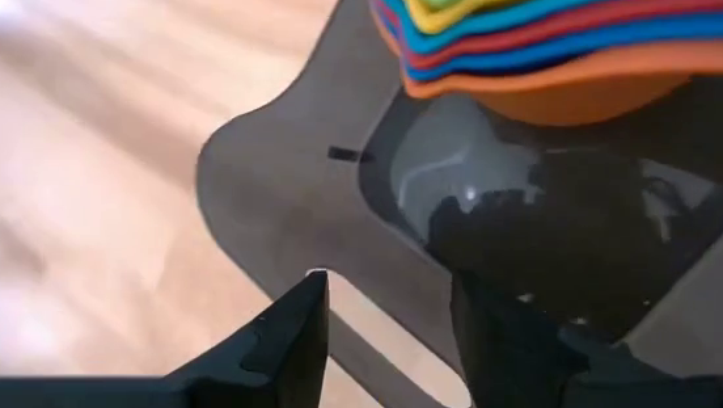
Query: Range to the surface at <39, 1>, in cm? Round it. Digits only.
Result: 29
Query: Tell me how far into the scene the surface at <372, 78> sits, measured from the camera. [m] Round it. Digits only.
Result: 0.19
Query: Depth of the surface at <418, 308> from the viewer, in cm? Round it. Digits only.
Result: 18
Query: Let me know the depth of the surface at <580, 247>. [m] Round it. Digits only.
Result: 0.15
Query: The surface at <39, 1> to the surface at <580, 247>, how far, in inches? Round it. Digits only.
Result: 14
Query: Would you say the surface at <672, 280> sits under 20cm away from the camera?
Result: yes
